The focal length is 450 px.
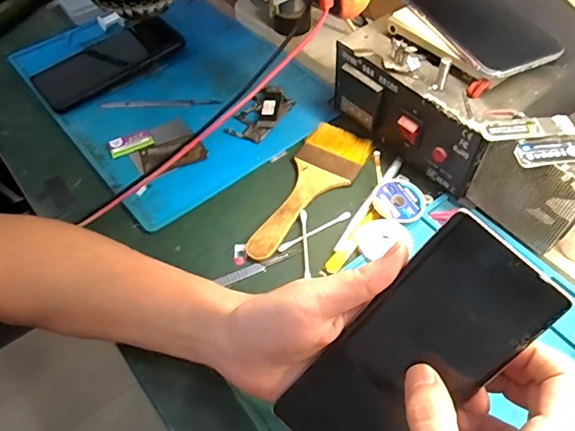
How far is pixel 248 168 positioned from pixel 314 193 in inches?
2.86

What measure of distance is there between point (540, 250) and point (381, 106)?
17.7 centimetres

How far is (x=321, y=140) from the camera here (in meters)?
0.45

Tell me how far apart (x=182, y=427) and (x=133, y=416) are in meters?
0.85

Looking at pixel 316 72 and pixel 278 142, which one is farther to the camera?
pixel 316 72

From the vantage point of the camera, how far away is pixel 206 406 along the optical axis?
310 millimetres

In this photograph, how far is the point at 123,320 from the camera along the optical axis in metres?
0.30

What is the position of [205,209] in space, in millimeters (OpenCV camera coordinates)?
(-74, -6, 416)

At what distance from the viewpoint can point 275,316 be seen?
0.24 metres

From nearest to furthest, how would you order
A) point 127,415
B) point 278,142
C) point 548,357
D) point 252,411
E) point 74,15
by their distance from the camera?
point 548,357
point 252,411
point 278,142
point 74,15
point 127,415

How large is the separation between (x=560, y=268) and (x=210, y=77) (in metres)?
0.41

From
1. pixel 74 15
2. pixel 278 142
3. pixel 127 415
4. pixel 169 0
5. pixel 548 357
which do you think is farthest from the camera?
pixel 127 415

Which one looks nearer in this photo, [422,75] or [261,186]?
[422,75]

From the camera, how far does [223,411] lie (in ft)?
1.01

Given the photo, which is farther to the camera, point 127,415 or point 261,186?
point 127,415

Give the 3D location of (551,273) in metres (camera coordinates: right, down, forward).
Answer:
(0.206, 0.046, 0.343)

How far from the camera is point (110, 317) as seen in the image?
0.31m

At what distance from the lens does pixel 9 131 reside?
19.52 inches

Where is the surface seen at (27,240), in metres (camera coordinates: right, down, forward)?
(-0.183, 0.018, 0.326)

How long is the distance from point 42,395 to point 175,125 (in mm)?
922

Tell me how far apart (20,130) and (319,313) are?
422 mm

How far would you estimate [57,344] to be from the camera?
1.13 m

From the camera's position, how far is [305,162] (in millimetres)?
431
